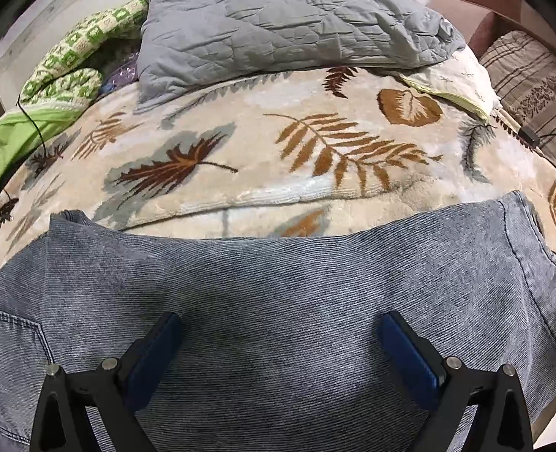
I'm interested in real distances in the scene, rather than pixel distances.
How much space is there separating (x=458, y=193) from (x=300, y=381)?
0.549 ft

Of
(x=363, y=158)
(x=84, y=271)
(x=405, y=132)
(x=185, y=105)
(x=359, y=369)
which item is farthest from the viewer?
(x=185, y=105)

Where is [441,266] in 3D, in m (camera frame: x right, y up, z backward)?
(0.085, -0.019, -0.098)

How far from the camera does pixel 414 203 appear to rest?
138 millimetres

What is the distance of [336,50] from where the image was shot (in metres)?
0.305

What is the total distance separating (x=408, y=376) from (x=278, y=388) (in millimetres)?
53

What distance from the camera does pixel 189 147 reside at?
0.722ft

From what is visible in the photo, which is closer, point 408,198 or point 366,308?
point 366,308

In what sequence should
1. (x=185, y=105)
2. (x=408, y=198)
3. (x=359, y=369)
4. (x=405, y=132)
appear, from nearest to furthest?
(x=359, y=369)
(x=408, y=198)
(x=405, y=132)
(x=185, y=105)

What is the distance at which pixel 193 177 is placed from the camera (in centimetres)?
18.6

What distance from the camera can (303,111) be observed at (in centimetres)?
25.1

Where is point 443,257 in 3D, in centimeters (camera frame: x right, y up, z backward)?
(8.7, -1.5, -10.0)

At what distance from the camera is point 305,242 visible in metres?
0.125

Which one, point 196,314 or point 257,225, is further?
point 257,225

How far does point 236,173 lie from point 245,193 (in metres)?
0.031

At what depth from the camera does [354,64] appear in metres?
0.339

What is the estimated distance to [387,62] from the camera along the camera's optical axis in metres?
0.324

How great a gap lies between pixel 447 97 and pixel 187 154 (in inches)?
16.76

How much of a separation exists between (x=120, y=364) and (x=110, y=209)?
16.5 centimetres

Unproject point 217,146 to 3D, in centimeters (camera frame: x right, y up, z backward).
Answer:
(-5.9, 7.9, -21.5)

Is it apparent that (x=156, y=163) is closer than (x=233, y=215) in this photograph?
No

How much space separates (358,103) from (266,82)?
14.5cm

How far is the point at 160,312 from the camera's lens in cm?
10.4
